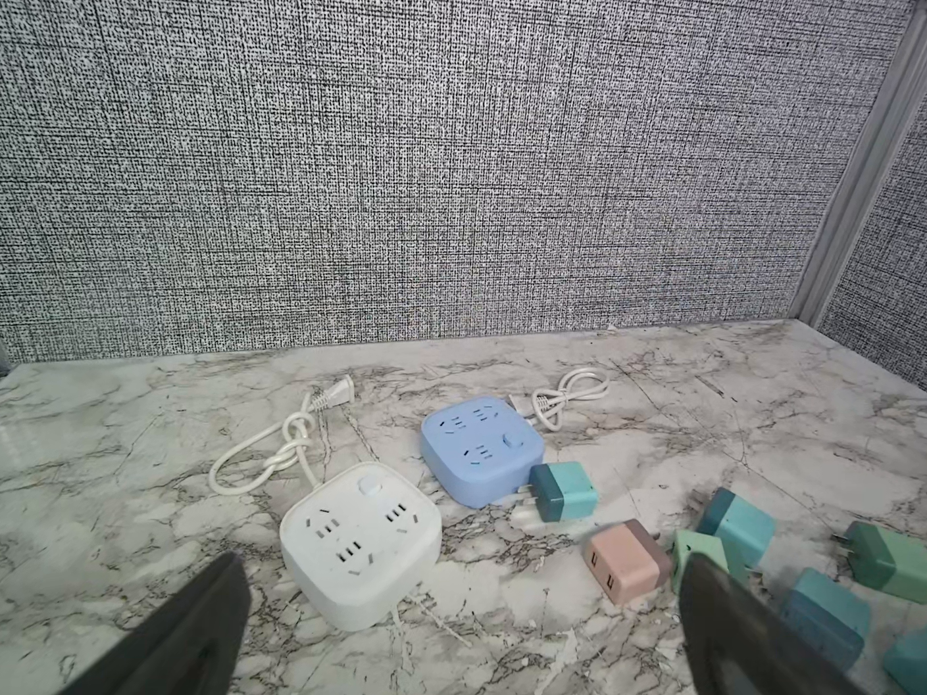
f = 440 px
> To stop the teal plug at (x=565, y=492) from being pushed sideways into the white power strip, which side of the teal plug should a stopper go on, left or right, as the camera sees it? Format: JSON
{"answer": "left"}
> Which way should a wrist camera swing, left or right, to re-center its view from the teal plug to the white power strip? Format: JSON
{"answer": "left"}
